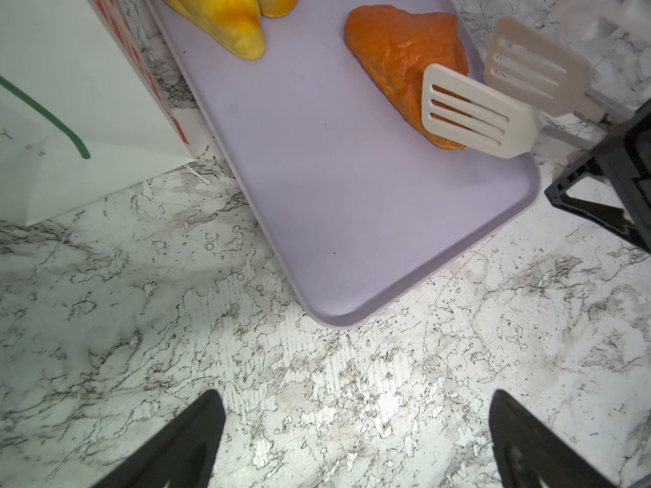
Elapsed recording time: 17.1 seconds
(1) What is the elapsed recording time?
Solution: The elapsed recording time is 17.1 seconds.
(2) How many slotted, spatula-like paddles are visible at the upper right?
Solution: There are two slotted paddles.
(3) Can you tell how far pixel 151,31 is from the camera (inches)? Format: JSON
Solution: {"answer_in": 9.2}
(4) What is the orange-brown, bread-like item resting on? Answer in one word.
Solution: Tray
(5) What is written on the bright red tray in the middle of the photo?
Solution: The tray is pale purple rather than bright red, and no writing can be seen on it.
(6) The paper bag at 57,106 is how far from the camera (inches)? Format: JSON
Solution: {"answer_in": 5.6}
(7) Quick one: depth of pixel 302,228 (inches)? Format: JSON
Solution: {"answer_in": 8.8}
